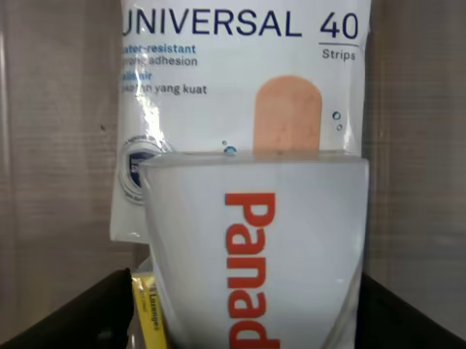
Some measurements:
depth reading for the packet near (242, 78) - 9 cm.
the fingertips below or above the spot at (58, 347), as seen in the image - Above.
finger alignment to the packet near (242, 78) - Right 0 cm, up 6 cm.
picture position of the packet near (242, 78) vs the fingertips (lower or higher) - Higher.
